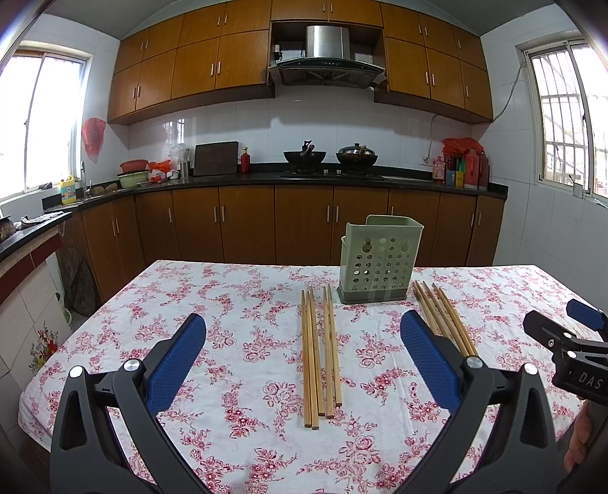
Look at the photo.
- Give an estimate of the distance between the spot at column 328, row 227 and the spot at column 442, row 193. Give it in m.
- 0.88 metres
- Which is closest to the camera between the spot at column 167, row 357 and the spot at column 406, row 188?
- the spot at column 167, row 357
- How far does the spot at column 145, row 207 lie from the point of view of this shot in m?
- 1.49 metres
- Depth reading at the spot at column 442, row 193 in m?
- 1.46 metres
- what's the real distance the spot at column 145, row 207 to the spot at column 406, row 188
Give it in m.
- 1.91 metres
